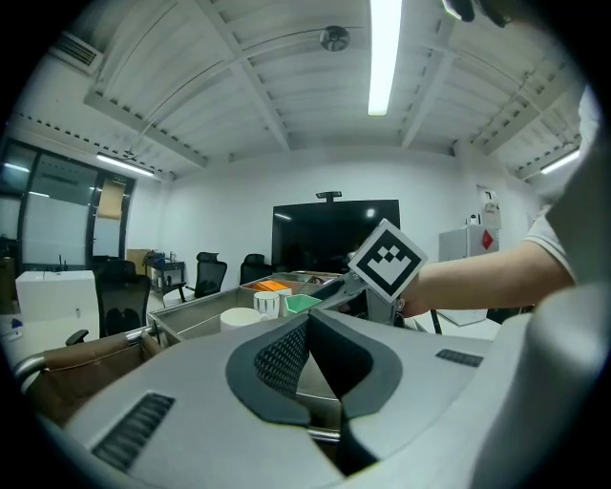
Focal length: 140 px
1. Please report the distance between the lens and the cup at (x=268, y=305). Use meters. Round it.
~0.4 m
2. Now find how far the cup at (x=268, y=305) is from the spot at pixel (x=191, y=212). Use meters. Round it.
~3.0 m
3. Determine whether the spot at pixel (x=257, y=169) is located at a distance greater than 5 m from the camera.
no
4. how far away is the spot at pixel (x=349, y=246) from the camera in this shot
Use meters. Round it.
~1.2 m
